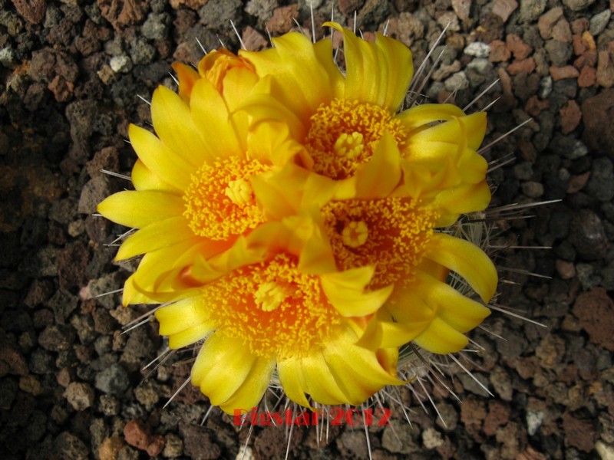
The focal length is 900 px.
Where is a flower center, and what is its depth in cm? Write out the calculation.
Location: (272, 309)
Endpoints: (204, 292), (338, 324)
Size in the image = sqrt((338 - 204)^2 + (324 - 292)^2) = 138 px
True size ≈ 2.5 cm
Distance from the camera = focal length * true size / size in the image = 900 * 2.5 / 138 = 16.3 cm
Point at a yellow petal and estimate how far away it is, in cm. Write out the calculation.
Location: (299, 72)
Endpoints: (242, 50), (331, 98)
Size in the image = sqrt((331 - 242)^2 + (98 - 50)^2) = 101 px
True size ≈ 1.8 cm
Distance from the camera = focal length * true size / size in the image = 900 * 1.8 / 101 = 16.0 cm
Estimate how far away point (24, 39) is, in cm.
22.3
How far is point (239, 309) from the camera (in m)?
0.162
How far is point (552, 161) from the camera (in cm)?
22.2
